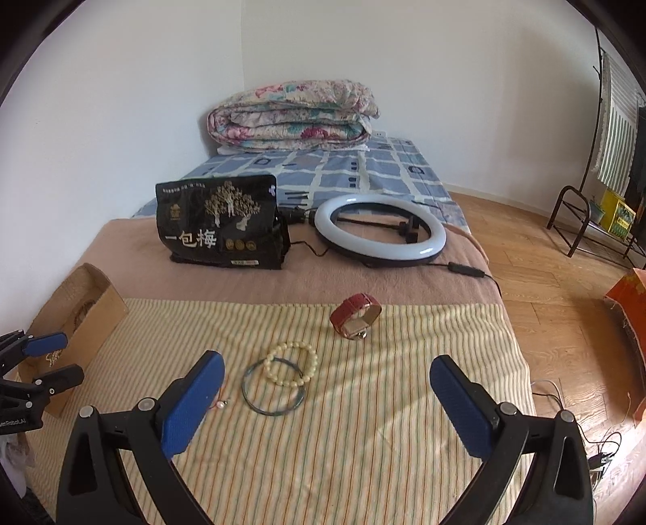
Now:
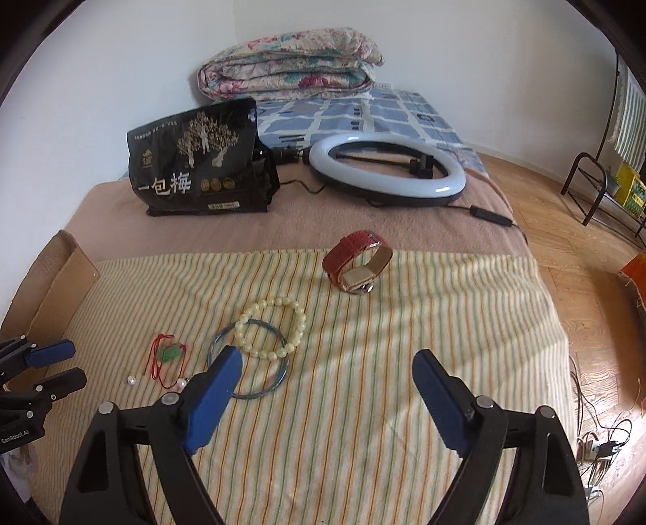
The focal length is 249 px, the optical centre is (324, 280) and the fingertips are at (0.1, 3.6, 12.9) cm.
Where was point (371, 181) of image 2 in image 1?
[365, 247]
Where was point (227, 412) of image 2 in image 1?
[258, 425]
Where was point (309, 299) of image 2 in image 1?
[319, 343]
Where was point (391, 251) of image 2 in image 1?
[380, 307]
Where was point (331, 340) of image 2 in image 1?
[336, 373]
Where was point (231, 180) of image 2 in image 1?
[254, 243]
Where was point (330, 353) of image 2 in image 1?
[336, 382]
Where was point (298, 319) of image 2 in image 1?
[311, 358]
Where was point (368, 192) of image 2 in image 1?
[363, 256]
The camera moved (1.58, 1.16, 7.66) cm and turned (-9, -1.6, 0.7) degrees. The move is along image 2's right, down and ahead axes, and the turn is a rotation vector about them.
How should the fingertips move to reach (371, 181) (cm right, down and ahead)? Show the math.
Same point in image 1: (365, 247)
Lens distortion: too large to triangulate
Estimated depth ≈ 27.9 cm
Right of the camera ≈ 5.6 cm
Down from the camera ≈ -11.9 cm
From the fingertips = (right, down, depth) - fingertips = (5.6, -11.9, 27.9) - (0.1, 3.6, 12.9) = (5.5, -15.5, 15.0) cm
Is that point where the fingertips would close? no
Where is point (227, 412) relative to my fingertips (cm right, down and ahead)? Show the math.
Same point in image 1: (258, 425)
Lens distortion: too large to triangulate
Estimated depth ≈ 16.0 cm
Right of the camera ≈ -7.4 cm
Down from the camera ≈ 10.1 cm
From the fingertips = (right, down, depth) - fingertips = (-7.4, 10.1, 16.0) - (0.1, 3.6, 12.9) = (-7.5, 6.5, 3.1) cm
Is that point where the fingertips would close? no
